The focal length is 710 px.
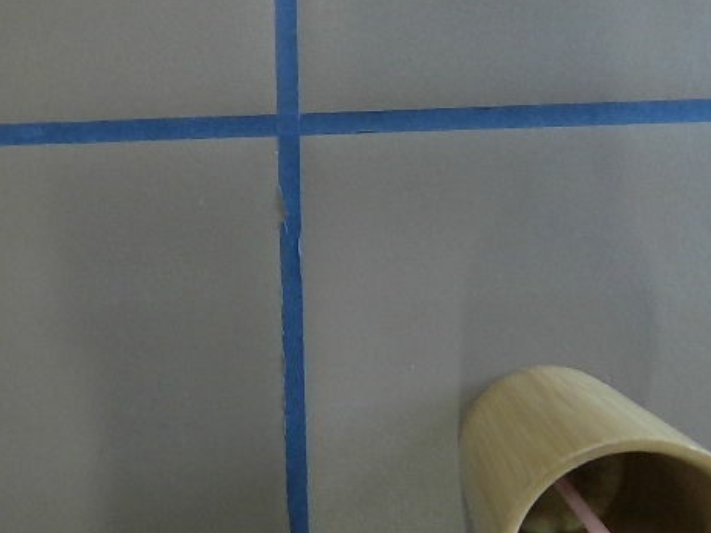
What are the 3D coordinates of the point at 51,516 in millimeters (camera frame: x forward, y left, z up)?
(341, 145, -120)

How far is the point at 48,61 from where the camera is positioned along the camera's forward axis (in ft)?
1.097

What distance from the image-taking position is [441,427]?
33.2cm

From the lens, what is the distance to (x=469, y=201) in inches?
12.91

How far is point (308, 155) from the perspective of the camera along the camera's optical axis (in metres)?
0.331

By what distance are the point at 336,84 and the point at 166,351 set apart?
0.485 ft

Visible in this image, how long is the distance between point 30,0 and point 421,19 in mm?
182

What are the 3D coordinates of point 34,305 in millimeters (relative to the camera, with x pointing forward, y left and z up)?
(338, 152, -18)

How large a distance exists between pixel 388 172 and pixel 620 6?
0.418 feet

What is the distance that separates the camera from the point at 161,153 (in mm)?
334

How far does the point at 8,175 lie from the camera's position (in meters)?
0.337

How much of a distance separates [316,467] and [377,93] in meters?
0.176

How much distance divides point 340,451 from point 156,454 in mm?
87

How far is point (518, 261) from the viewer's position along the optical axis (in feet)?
1.075

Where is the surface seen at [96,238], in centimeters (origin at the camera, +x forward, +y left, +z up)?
(33.6, 12.2, 1.3)

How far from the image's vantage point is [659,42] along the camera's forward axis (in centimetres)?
32.2

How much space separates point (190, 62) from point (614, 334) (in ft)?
0.760

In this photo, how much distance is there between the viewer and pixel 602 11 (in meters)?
0.322
